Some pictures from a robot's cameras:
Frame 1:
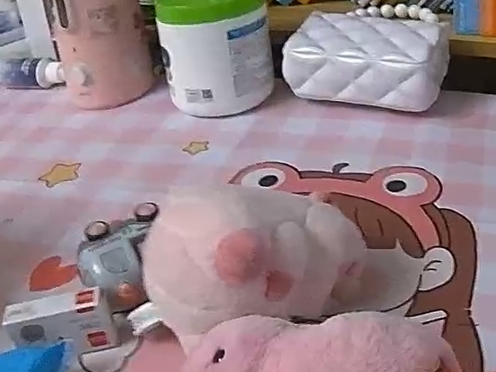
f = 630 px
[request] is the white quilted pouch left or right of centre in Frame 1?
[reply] Right
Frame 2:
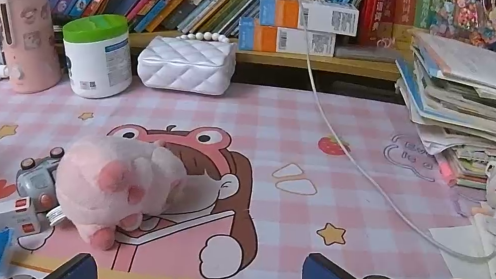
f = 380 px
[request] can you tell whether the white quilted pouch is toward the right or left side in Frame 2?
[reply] Left
